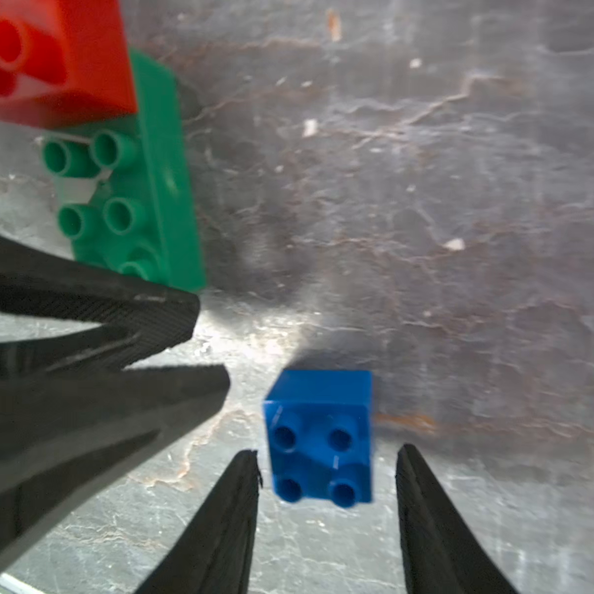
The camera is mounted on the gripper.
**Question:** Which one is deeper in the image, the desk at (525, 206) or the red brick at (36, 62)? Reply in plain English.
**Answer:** Ranking the red brick at (36, 62) and the desk at (525, 206) by depth, the farther comes out as the desk.

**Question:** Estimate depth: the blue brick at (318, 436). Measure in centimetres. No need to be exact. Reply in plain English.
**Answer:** The camera is separated from the blue brick at (318, 436) by 10 cm.

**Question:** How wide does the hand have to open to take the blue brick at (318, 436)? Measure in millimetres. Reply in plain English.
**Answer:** Edge to edge, the blue brick at (318, 436) spans 30 mm.

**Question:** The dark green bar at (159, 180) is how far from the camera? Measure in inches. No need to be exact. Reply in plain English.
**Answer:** Seen from the camera, the dark green bar at (159, 180) lies at a depth of 4 in.

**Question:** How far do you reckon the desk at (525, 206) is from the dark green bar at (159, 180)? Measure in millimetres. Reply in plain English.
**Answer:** The estimated distance from the dark green bar at (159, 180) to the desk at (525, 206) is 102 mm.

